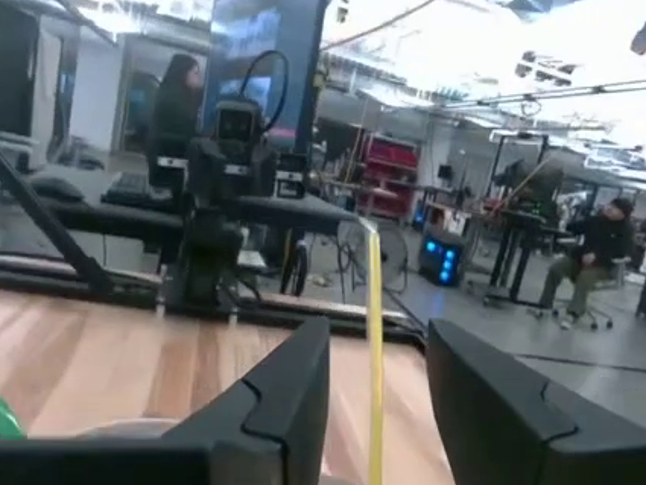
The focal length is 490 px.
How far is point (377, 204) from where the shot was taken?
529.9 cm

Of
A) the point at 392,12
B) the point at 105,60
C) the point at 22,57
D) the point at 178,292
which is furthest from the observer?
the point at 392,12

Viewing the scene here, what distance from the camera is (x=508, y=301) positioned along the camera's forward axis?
14.548 feet

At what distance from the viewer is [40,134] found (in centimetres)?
419.8

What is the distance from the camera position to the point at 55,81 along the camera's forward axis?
4303mm

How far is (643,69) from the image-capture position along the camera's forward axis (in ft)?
17.047

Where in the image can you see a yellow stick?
(374, 306)

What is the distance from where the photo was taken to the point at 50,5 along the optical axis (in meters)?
4.245

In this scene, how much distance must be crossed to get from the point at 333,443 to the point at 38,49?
4.737m

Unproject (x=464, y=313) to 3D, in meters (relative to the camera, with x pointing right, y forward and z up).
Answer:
(1.149, 3.960, -0.581)

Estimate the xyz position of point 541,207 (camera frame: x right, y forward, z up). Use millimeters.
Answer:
(1959, 4358, 312)

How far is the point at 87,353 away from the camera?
1.878 feet

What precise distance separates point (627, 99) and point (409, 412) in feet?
19.841

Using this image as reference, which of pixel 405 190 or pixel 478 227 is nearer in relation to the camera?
pixel 478 227

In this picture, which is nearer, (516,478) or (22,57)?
(516,478)

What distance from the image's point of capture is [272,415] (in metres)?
0.063

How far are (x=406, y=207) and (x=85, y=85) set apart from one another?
10.897ft

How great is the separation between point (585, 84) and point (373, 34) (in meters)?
2.412
